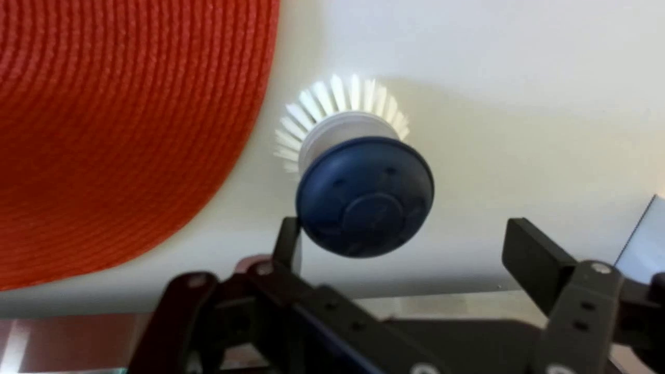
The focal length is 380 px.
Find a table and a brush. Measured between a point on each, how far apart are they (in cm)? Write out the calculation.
Table: at (493, 93), depth ≈ 21.2 cm
Brush: at (353, 165), depth ≈ 14.0 cm
Gap in the image plane ≈ 9.3 cm
Depth gap = 21.2 - 14.0 = 7.2 cm
Straight-line distance = sqrt(gap in the image plane^2 + depth gap^2) = sqrt(9.3^2 + 7.2^2) = 11.8 cm
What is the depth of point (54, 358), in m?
0.199
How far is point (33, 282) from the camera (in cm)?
23.6
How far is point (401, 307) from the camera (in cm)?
24.4
